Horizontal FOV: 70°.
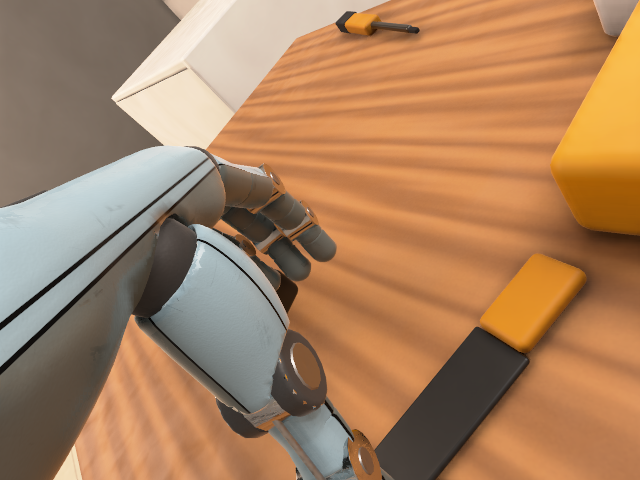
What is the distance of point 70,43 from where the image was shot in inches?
109.67

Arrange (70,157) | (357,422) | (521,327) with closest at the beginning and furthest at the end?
(521,327), (357,422), (70,157)

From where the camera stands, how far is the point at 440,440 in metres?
0.217

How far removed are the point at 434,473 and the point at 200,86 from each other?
1242mm

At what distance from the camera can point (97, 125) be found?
9.635ft

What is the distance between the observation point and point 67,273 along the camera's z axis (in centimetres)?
7.0

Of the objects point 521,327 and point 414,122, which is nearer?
point 521,327

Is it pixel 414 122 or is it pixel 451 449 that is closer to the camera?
pixel 451 449

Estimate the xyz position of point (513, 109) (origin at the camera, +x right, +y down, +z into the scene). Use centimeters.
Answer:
(14.3, -9.6, 33.6)

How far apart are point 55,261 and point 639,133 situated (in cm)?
21.4

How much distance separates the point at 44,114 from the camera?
9.084 feet

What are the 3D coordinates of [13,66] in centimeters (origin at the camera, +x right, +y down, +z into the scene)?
(-178.7, -101.1, 264.9)

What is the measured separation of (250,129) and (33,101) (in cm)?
266.1

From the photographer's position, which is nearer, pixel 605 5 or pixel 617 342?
pixel 617 342

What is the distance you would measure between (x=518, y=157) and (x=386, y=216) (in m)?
0.103

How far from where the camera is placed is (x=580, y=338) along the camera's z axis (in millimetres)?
208

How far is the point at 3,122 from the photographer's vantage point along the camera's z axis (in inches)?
104.87

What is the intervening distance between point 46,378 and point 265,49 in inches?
54.01

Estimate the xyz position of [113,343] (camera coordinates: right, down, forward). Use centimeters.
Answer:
(-3.5, 1.7, 7.6)

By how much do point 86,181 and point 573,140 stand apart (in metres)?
0.202

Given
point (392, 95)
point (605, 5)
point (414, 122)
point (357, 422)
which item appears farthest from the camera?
point (392, 95)

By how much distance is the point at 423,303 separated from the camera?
0.280 m

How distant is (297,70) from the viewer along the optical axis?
0.744 meters
